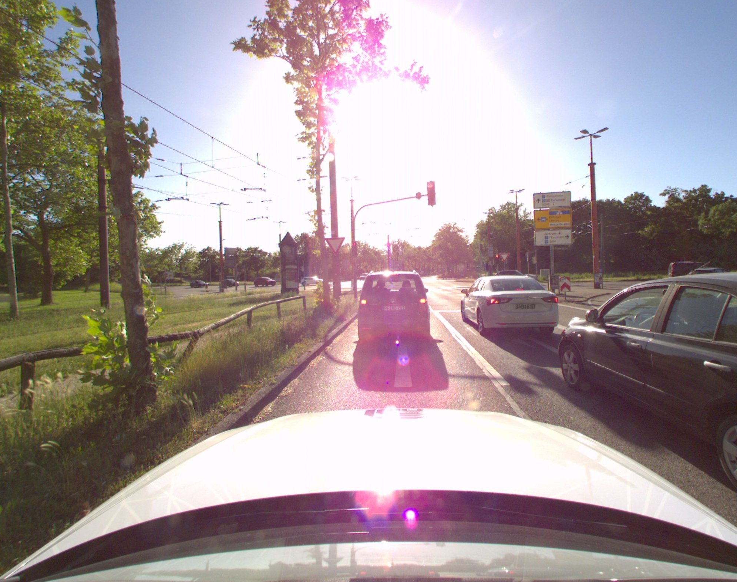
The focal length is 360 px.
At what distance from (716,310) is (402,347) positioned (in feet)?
17.6

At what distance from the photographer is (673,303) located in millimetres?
3100

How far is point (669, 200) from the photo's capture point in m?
58.5

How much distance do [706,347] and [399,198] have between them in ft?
51.0

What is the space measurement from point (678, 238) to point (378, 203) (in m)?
62.0

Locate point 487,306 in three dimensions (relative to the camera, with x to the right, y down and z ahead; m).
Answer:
(2.84, 0.36, 8.36)

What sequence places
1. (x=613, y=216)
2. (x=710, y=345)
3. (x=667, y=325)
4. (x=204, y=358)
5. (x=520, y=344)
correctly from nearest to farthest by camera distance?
(x=710, y=345) < (x=667, y=325) < (x=204, y=358) < (x=520, y=344) < (x=613, y=216)

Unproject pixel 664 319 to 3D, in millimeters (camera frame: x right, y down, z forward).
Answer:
(2733, 260, 3170)

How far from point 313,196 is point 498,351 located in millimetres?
8515

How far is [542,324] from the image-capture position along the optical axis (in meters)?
7.92

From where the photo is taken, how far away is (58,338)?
9216 millimetres

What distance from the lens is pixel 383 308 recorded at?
821 centimetres

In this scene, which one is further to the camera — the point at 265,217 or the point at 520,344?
the point at 265,217

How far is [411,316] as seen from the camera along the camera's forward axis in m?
8.08

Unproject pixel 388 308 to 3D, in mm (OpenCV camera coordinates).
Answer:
(475, 380, 8182)

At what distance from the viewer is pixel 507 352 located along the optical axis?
6861 millimetres

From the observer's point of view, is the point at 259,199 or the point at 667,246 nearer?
the point at 259,199

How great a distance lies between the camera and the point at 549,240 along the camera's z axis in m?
21.4

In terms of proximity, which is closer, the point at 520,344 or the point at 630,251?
the point at 520,344

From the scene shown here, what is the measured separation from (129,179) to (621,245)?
70.7 m

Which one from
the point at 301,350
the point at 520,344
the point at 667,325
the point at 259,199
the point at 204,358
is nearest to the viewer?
the point at 667,325

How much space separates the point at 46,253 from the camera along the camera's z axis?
28.3 meters

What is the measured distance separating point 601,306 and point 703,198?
78606mm
